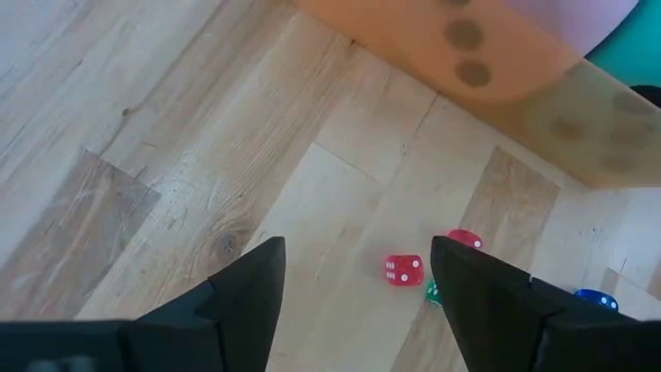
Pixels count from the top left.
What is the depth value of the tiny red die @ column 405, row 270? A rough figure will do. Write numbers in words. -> one hundred fifty-three millimetres
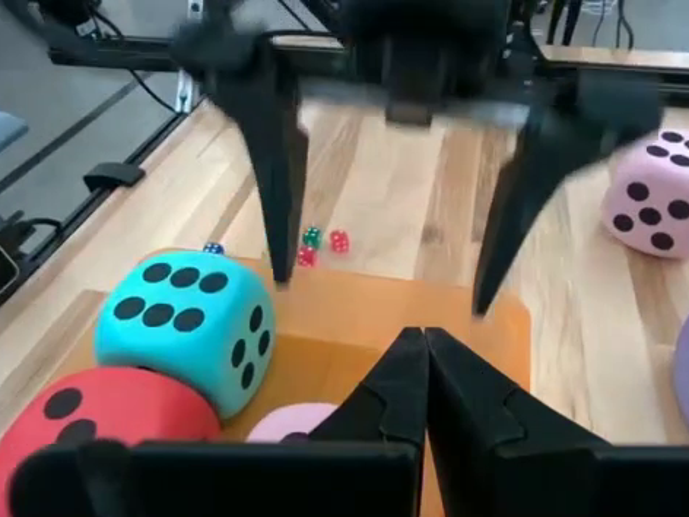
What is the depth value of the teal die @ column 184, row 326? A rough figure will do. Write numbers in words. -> two hundred fifty-nine millimetres
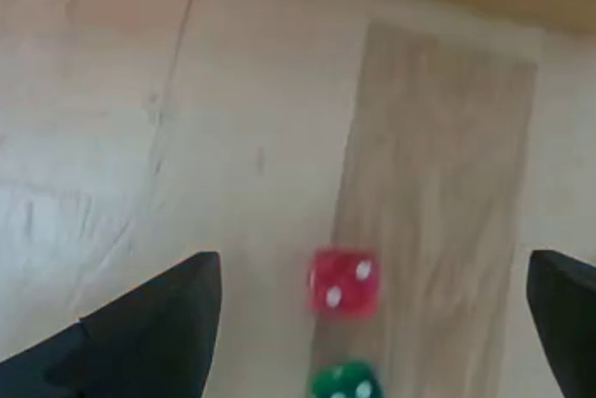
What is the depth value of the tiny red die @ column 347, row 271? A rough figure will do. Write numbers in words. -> one hundred fifteen millimetres
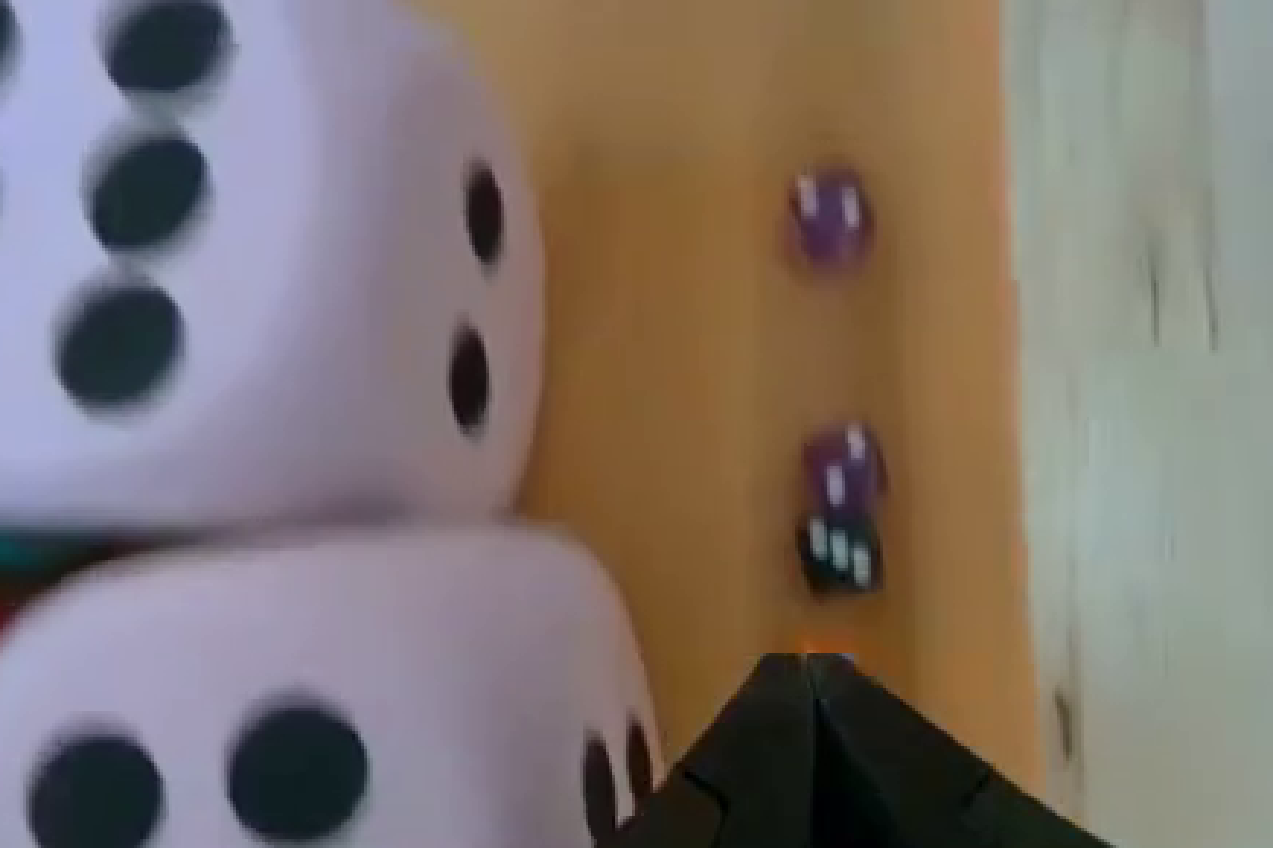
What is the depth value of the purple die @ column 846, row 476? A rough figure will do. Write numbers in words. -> one hundred seventy-one millimetres
